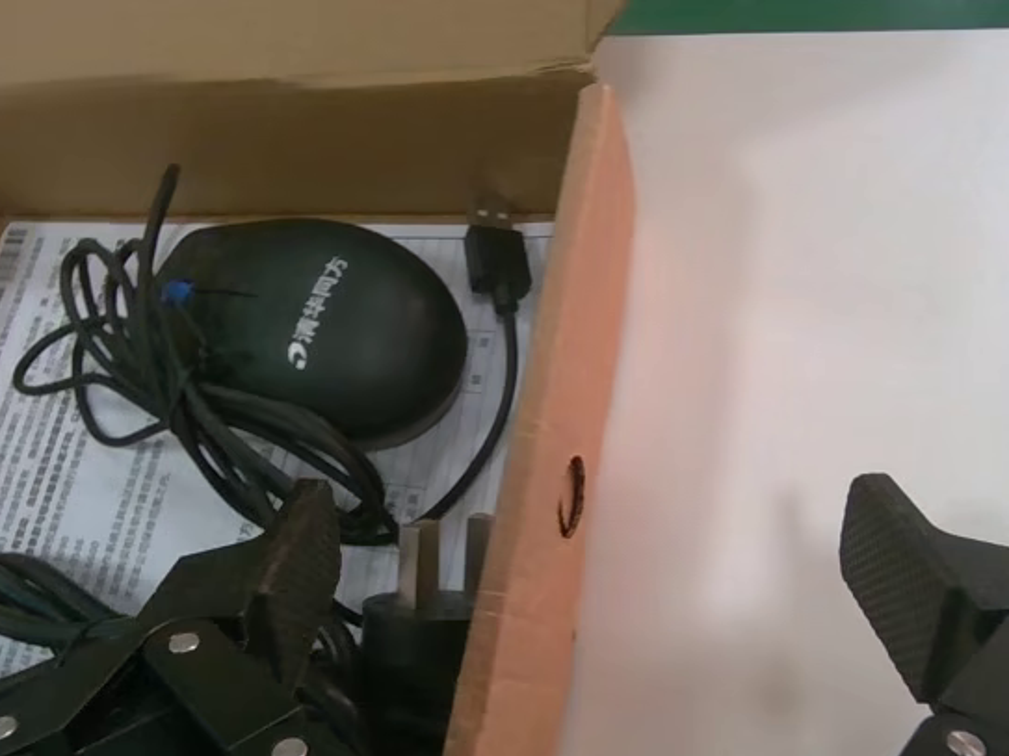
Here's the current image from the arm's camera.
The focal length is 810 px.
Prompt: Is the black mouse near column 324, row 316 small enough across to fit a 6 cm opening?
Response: yes

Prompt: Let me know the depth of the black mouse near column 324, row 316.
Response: Estimated at 7.7 in.

